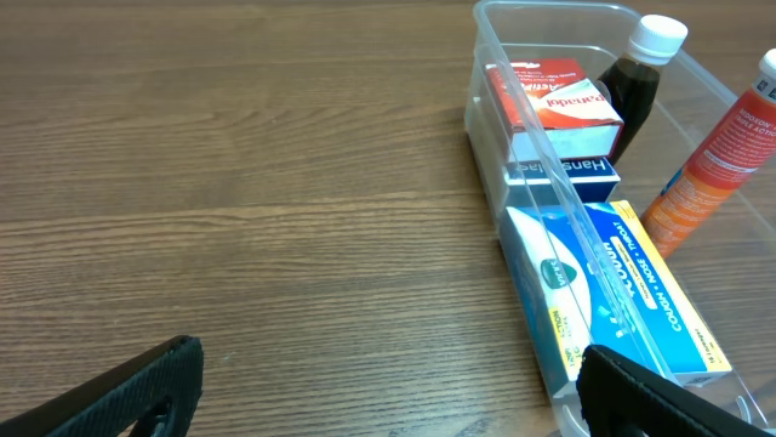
Give the along-axis distance from the fingertip plane to the bottle @ 736,147. I need it in m. Leave out the unit. Answer: 0.121
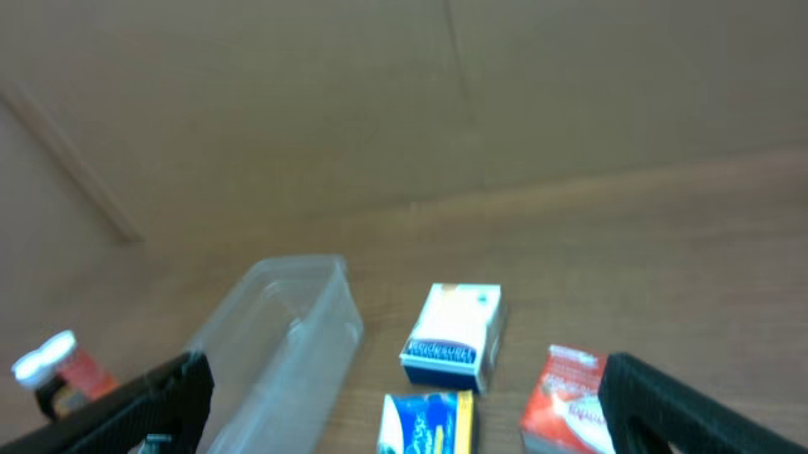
Give the along-axis distance from the fingertip plane to the white-and-blue Hansaplast box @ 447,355. I need it in m. Leave out the unit. Answer: 0.225
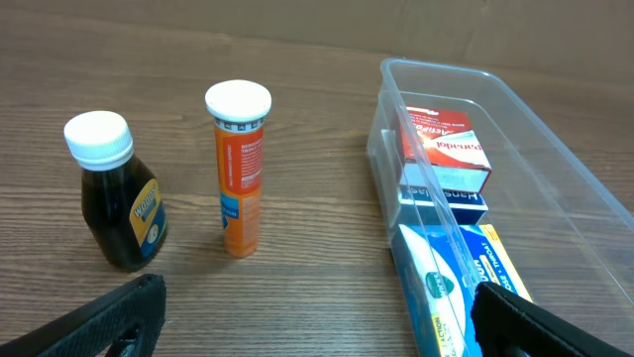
Give the along-axis distance from the fingertip plane to the bottle @ 122,202. I need it in m. Leave out the unit. Answer: 0.094
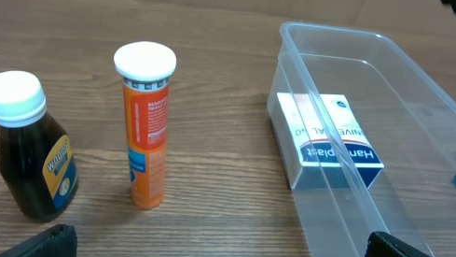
Give the along-axis distance from the fingertip plane to the bottle @ 35,157. I need it in m. Leave out the unit. Answer: 0.094
